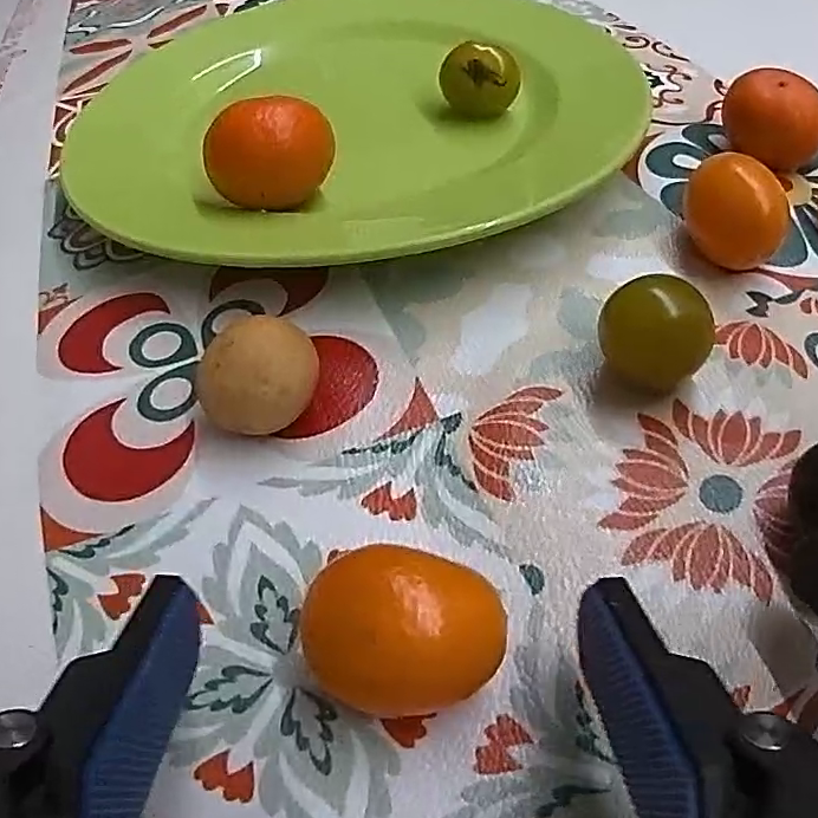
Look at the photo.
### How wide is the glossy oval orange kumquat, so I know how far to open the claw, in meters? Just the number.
0.035

